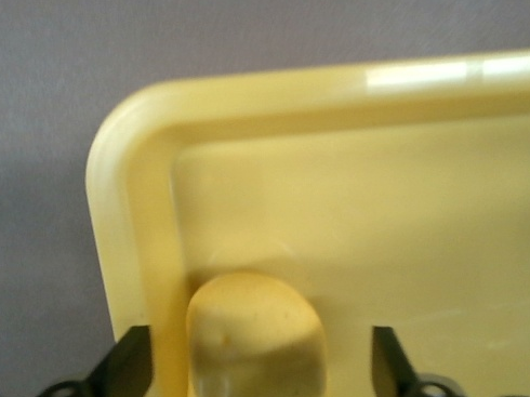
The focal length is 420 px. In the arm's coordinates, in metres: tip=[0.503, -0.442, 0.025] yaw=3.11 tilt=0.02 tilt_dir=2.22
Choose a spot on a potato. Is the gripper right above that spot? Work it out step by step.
Potato: at (254, 359)
Spot straight below the gripper: (262, 356)
Gap right in the picture ≈ -0.004 m
Gap up in the picture ≈ -0.001 m
Picture right, in the arm's axes = (cos(yaw), sin(yaw)) = (cos(3.11), sin(3.11)) = (-1.000, 0.032)
Picture up, in the arm's axes = (-sin(yaw), cos(yaw)) = (-0.032, -1.000)
Move = gap right × picture right + gap up × picture up = -0.004 × (-1.000, 0.032) + (-0.001) × (-0.032, -1.000) = (0.004, 0.001) m
New position = tip + move = (0.503, -0.442) + (0.004, 0.001) = (0.507, -0.441) m
Distance to move = √(0.004² + 0.001²) = 0.004 m
Lined up (within 0.02 m)? 0.004 < 0.02, so yes
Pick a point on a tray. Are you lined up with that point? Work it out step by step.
Tray: at (394, 93)
Spot straight below the gripper: (262, 356)
Gap right in the picture ≈ 0.054 m
Gap up in the picture ≈ 0.102 m
Picture right, in the arm's axes = (cos(yaw), sin(yaw)) = (cos(3.11), sin(3.11)) = (-1.000, 0.032)
Picture up, in the arm's axes = (-sin(yaw), cos(yaw)) = (-0.032, -1.000)
Move = gap right × picture right + gap up × picture up = 0.054 × (-1.000, 0.032) + 0.102 × (-0.032, -1.000) = (-0.057, -0.100) m
New position = tip + move = (0.503, -0.442) + (-0.057, -0.100) = (0.446, -0.542) m
Distance to move = √((-0.057)² + (-0.100)²) = 0.115 m
Lined up (within 0.02 m)? 0.115 ≥ 0.02, so no
